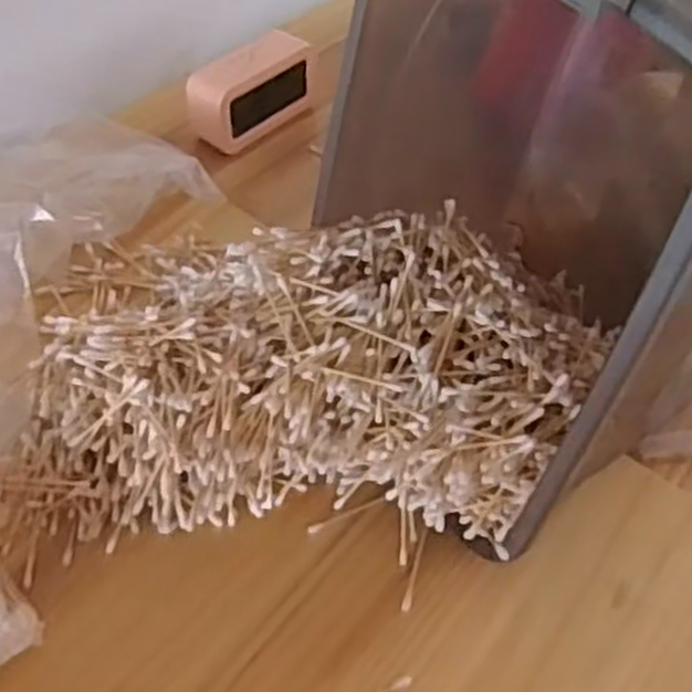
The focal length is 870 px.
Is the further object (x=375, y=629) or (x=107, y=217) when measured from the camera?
(x=107, y=217)

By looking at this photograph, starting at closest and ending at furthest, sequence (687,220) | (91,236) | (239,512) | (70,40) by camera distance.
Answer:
1. (687,220)
2. (239,512)
3. (91,236)
4. (70,40)

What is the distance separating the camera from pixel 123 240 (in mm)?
759

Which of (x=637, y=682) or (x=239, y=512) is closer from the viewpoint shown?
(x=637, y=682)

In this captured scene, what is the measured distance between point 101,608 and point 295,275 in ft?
0.78

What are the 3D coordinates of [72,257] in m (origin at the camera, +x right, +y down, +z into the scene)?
(-0.223, -0.075, 0.724)

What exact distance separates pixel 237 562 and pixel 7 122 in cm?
48.3

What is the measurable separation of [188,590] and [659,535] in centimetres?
31.4

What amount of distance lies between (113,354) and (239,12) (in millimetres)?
612

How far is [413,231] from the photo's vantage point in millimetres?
606

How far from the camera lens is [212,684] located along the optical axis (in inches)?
21.27

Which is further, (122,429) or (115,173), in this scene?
(115,173)

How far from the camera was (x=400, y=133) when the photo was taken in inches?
23.23

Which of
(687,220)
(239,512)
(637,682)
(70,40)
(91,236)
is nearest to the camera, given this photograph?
(687,220)

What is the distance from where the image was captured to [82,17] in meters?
0.84

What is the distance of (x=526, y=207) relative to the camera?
807 mm

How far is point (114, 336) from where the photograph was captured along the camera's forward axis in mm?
597

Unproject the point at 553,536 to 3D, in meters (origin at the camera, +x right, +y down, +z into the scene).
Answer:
(0.140, 0.126, 0.597)

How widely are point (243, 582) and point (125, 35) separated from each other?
1.933 ft

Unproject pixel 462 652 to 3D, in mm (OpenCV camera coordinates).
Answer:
(72, 184, 549)

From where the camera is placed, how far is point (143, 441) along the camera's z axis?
1.852 feet

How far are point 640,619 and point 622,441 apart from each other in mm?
119

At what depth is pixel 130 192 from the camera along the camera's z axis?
2.354ft
